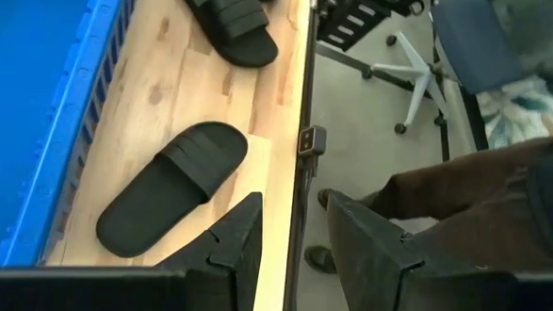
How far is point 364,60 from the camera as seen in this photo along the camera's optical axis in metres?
1.884

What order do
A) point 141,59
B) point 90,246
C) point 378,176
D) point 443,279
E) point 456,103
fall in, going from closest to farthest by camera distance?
point 443,279 < point 90,246 < point 141,59 < point 378,176 < point 456,103

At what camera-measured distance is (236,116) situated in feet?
1.683

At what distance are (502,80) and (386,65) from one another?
0.600 meters

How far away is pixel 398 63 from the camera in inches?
79.72

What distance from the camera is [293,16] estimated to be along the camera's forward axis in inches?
24.47

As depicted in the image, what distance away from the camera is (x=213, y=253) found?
0.063 meters

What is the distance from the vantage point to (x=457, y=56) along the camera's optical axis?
146.2cm

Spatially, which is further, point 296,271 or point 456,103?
point 456,103

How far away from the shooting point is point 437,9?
4.874 feet

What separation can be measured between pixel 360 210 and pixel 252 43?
49.6 centimetres

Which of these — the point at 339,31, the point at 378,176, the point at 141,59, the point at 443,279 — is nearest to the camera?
the point at 443,279

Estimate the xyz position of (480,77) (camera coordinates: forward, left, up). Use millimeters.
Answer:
(1439, -966, 367)

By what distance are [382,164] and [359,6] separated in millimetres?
1142

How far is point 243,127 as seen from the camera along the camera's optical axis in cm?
51.3

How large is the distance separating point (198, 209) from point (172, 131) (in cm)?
12.4

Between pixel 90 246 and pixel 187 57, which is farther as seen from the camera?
pixel 187 57

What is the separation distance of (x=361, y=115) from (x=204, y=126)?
145.4 centimetres

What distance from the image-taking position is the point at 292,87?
22.72 inches

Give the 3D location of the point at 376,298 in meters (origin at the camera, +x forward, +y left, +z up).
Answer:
(0.070, -0.023, -0.033)

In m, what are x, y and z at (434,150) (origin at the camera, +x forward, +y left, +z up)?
(1.958, -1.014, 0.033)

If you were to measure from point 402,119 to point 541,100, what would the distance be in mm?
729

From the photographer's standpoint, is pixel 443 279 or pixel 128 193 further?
pixel 128 193
